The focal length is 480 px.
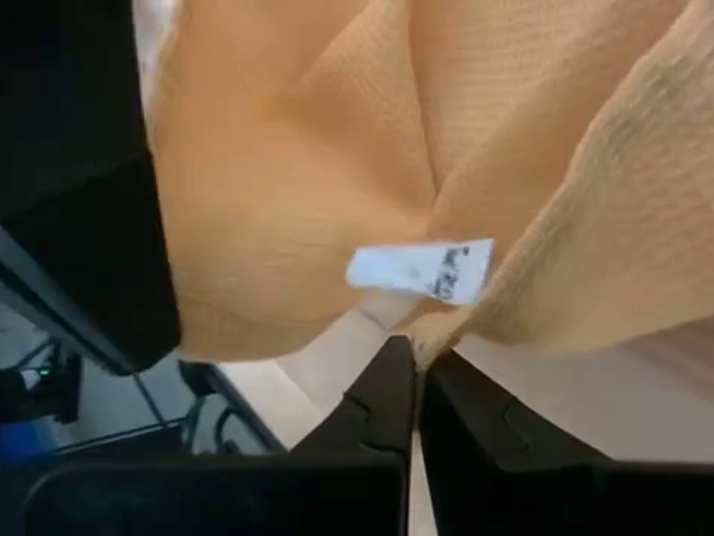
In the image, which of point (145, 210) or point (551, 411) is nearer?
point (145, 210)

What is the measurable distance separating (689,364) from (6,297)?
0.569 ft

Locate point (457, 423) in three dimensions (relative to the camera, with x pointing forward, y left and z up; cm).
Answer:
(7.1, -1.5, -2.3)

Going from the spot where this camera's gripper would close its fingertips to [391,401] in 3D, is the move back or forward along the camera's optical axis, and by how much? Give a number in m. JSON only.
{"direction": "back", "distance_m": 0.037}

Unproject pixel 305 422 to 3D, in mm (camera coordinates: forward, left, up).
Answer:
(280, 30, -90)

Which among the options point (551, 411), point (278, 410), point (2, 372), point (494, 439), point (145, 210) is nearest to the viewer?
point (494, 439)

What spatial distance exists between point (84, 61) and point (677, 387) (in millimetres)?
170

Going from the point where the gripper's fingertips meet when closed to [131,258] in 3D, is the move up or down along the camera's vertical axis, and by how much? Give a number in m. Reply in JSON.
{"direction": "up", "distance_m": 0.021}

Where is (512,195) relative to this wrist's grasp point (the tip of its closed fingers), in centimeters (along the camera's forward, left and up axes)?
(3.5, -3.3, 4.1)

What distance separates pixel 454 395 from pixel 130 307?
0.061m

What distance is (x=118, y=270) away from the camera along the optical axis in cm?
8.7

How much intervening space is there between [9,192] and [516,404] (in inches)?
3.23

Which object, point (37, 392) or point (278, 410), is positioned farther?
point (37, 392)

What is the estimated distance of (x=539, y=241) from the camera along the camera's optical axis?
0.105 metres

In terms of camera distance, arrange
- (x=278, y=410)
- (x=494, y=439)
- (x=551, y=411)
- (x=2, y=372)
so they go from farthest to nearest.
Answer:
(x=2, y=372) > (x=278, y=410) > (x=551, y=411) > (x=494, y=439)

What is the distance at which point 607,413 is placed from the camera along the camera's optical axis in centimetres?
15.7

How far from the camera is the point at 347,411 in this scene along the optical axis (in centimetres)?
6.9

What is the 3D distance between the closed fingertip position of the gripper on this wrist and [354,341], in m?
0.140

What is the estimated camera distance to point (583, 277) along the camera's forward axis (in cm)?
11.0

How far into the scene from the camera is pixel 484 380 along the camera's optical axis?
80mm

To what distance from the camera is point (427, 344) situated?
0.319 ft

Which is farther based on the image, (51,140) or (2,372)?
(2,372)

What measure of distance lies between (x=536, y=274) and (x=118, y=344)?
8.7cm

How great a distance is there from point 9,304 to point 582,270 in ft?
0.391

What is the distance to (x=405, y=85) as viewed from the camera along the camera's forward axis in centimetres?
16.7

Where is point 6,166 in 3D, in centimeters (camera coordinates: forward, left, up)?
(7.2, 5.2, 1.5)

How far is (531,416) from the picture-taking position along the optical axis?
6.8 cm
